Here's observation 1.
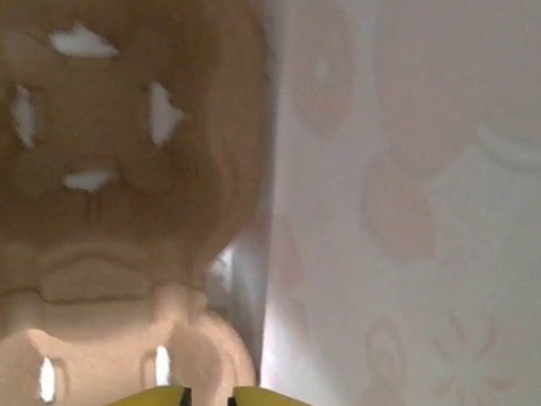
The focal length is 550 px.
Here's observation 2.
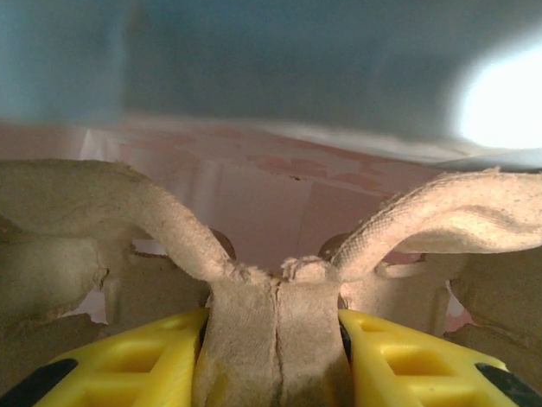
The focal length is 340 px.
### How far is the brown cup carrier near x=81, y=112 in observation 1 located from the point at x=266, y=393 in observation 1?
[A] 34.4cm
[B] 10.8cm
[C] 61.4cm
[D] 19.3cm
B

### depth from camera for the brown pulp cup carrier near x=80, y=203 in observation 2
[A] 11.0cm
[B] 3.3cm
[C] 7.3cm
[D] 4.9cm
C

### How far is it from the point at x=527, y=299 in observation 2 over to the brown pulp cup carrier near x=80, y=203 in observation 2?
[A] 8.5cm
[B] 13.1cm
B

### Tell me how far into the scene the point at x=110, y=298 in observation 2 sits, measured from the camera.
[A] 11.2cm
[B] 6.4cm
A

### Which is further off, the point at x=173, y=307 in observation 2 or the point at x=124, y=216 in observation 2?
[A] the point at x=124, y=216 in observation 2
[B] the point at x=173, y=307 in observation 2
B

